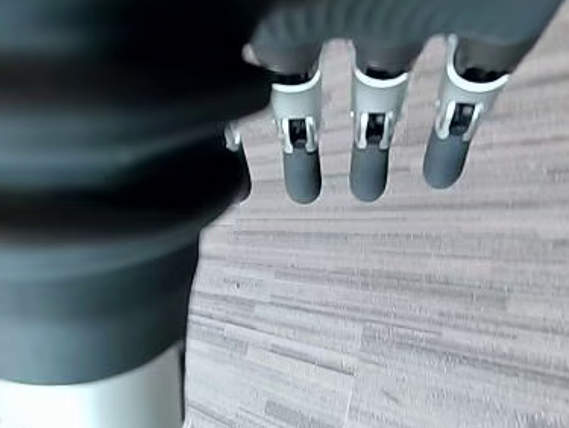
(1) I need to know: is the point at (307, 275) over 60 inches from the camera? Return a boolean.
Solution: False
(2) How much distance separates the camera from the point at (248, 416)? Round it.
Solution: Roughly 38 inches
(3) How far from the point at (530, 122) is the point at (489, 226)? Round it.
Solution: Roughly 6 inches
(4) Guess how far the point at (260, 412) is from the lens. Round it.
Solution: Roughly 37 inches
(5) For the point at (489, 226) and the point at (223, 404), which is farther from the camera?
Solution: The point at (223, 404)
